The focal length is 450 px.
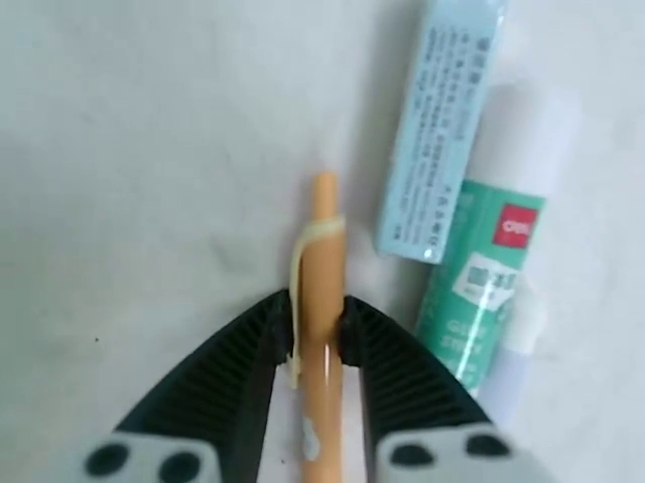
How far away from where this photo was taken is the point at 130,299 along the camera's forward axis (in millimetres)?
117

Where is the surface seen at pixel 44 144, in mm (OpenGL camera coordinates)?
(-66, 23, -105)

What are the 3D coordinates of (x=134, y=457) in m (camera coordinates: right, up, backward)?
(-0.031, -0.035, -0.073)

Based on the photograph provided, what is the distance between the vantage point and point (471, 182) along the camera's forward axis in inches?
4.01

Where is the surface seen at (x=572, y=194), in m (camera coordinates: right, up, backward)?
(0.059, 0.012, -0.112)

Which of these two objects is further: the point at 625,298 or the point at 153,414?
the point at 625,298

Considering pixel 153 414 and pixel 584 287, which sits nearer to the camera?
pixel 153 414

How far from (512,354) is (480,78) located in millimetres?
69

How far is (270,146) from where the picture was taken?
10.6 cm

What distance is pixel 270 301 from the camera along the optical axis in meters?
0.118

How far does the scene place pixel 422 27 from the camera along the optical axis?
9.6 cm

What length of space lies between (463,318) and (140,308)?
0.266 ft

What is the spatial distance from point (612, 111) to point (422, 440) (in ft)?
0.284

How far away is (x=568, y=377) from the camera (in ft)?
0.412

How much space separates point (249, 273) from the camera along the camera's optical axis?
0.116m

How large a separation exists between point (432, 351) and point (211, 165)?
70 millimetres

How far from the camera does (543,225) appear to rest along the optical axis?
0.115 m

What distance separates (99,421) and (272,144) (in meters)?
0.092

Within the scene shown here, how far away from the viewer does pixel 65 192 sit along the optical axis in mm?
109

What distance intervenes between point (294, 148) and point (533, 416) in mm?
100
